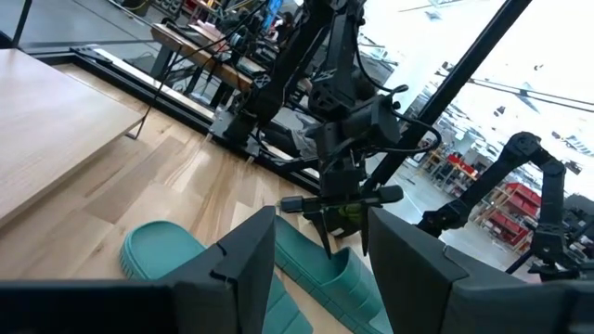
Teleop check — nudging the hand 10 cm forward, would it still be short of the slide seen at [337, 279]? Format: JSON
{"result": true}
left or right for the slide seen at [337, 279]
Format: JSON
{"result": "right"}
